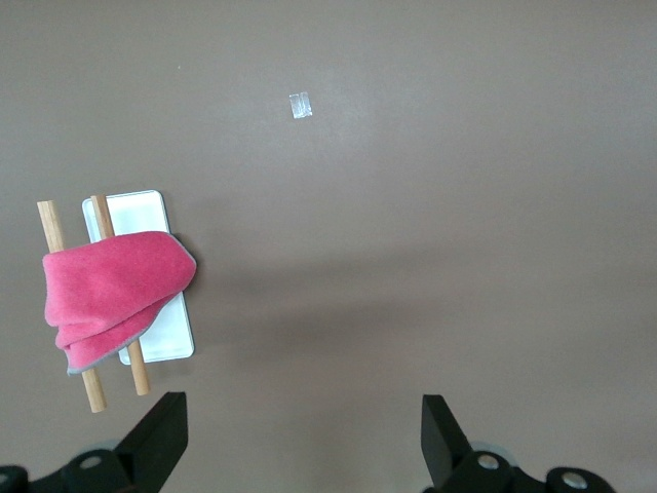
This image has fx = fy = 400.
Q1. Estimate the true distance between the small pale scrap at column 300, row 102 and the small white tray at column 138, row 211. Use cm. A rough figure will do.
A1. 26 cm

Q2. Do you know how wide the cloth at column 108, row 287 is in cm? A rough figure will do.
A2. 12 cm

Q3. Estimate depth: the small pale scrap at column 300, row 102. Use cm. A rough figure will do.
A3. 52 cm

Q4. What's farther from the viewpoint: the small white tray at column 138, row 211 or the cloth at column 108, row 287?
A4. the small white tray

